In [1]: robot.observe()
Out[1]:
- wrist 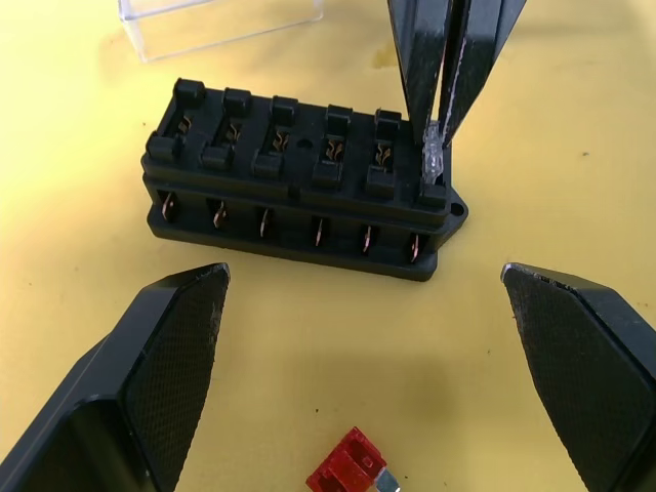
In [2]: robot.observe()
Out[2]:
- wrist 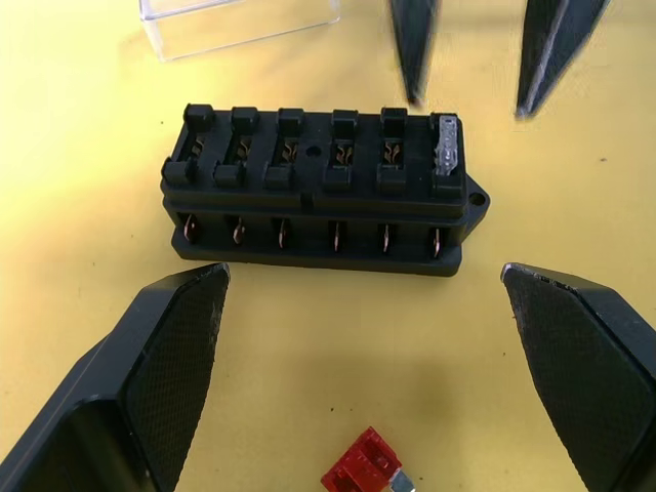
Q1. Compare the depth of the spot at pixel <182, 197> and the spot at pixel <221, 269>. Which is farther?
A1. the spot at pixel <182, 197>

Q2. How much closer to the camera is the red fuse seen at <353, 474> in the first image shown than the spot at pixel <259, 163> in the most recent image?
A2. 22 mm

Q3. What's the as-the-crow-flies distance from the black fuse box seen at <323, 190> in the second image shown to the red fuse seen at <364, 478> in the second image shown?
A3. 83 mm

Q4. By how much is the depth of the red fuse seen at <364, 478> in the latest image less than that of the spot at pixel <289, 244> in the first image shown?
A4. 25 mm

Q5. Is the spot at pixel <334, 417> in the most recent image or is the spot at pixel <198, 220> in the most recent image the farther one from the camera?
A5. the spot at pixel <198, 220> in the most recent image

